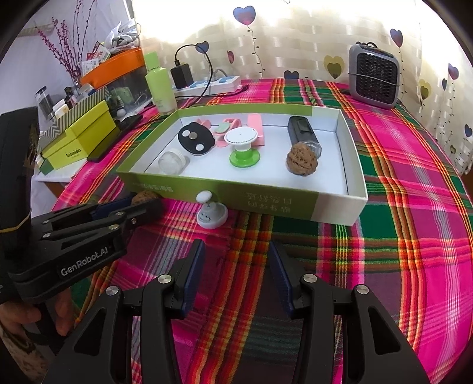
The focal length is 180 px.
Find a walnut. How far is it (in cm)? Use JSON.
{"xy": [302, 161], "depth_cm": 14.9}
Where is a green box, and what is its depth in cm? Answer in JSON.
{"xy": [352, 177], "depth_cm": 13.6}
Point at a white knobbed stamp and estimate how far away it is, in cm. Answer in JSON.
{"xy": [211, 214], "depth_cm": 13.8}
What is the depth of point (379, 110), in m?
0.250
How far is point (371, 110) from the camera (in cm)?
24.9
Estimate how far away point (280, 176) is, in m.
0.172
